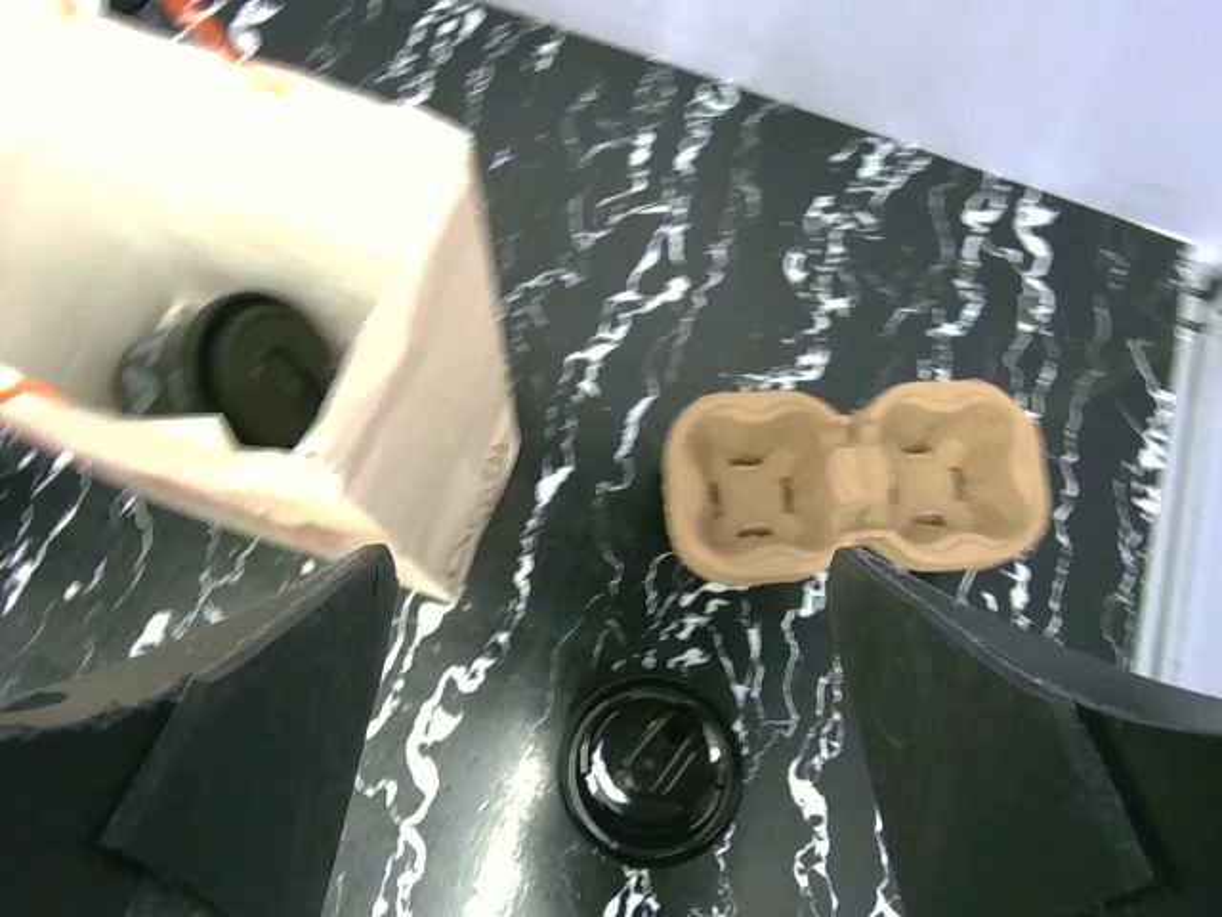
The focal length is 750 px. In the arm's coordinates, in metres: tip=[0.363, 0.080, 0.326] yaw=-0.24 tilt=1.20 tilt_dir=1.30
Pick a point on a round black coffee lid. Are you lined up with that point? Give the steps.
Round black coffee lid: pixel (652, 772)
Spot straight below the gripper: (581, 668)
Error right in the image ≈ 0.034 m
Error up in the image ≈ -0.054 m
Image right, in the arm's axes = (cos(yaw), sin(yaw)) = (cos(-0.24), sin(-0.24)) = (0.971, -0.238)
Image up, in the arm's axes = (-sin(yaw), cos(yaw)) = (0.238, 0.971)
Move = error right · image right + error up · image up = 0.034 · (0.971, -0.238) + (-0.054) · (0.238, 0.971) = (0.020, -0.061) m
Goal = tip + move = (0.363, 0.080) + (0.020, -0.061) = (0.383, 0.019) m
Length of the move = √(0.020² + (-0.061)²) = 0.064 m
Lined up (within 0.02 m)? 0.064 ≥ 0.02, so no
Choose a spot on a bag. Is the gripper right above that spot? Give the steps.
Bag: pixel (176, 180)
Spot straight below the gripper: (581, 668)
Error right in the image ≈ -0.175 m
Error up in the image ≈ 0.187 m
Image right, in the arm's axes = (cos(yaw), sin(yaw)) = (cos(-0.24), sin(-0.24)) = (0.971, -0.238)
Image up, in the arm's axes = (-sin(yaw), cos(yaw)) = (0.238, 0.971)
Move = error right · image right + error up · image up = -0.175 · (0.971, -0.238) + 0.187 · (0.238, 0.971) = (-0.125, 0.223) m
Goal = tip + move = (0.363, 0.080) + (-0.125, 0.223) = (0.238, 0.303) m
Length of the move = √((-0.125)² + 0.223²) = 0.256 m
Lined up (within 0.02 m)? 0.256 ≥ 0.02, so no
